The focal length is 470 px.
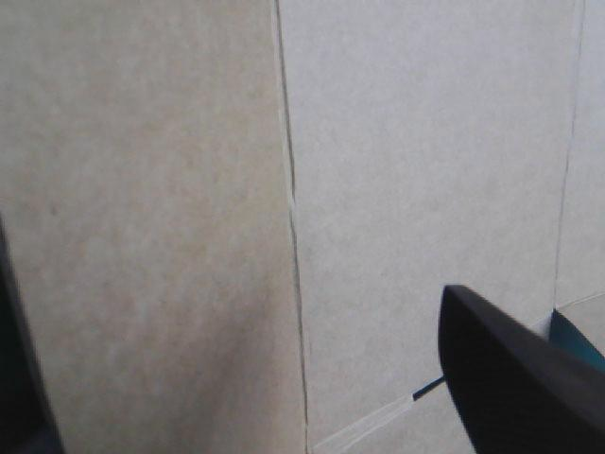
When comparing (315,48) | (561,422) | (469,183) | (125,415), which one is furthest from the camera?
(469,183)

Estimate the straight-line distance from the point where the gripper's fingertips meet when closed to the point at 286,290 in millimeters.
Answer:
41

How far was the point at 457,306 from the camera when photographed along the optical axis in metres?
0.106

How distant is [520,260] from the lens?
0.828ft

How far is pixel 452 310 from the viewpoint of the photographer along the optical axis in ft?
0.358

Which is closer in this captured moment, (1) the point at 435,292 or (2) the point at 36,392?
(2) the point at 36,392

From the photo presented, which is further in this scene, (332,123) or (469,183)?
(469,183)

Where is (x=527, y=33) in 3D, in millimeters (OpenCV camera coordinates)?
(105, -78, 217)

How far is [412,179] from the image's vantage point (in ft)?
0.632

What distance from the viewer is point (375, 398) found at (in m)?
0.207

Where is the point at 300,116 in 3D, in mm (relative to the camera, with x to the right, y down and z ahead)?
(0, -29, 156)

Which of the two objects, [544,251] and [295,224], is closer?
[295,224]

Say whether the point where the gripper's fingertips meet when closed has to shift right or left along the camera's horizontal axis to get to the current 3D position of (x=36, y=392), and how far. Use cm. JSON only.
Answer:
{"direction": "left", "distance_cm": 4.5}

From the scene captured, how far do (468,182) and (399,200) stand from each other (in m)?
0.044

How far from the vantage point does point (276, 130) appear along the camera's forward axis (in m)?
0.145

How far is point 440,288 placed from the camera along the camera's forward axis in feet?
0.715

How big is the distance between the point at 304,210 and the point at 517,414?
0.096m

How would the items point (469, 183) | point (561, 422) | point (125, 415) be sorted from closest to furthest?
1. point (561, 422)
2. point (125, 415)
3. point (469, 183)

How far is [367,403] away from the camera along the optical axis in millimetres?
204

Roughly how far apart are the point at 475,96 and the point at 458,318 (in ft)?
0.426

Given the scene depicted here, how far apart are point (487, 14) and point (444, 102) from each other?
4.3 centimetres

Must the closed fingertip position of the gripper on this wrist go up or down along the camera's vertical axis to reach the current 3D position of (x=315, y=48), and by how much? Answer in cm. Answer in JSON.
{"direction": "up", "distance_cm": 8.3}

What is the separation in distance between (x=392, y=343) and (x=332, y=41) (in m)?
0.129

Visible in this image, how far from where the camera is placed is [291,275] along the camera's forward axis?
16.0 cm

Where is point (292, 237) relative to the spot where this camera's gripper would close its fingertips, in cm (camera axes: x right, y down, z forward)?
(-0.4, -2.0, 4.1)

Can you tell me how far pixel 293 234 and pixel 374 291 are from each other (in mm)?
51

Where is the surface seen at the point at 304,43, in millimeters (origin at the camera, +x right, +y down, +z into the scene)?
(2, -52, 152)
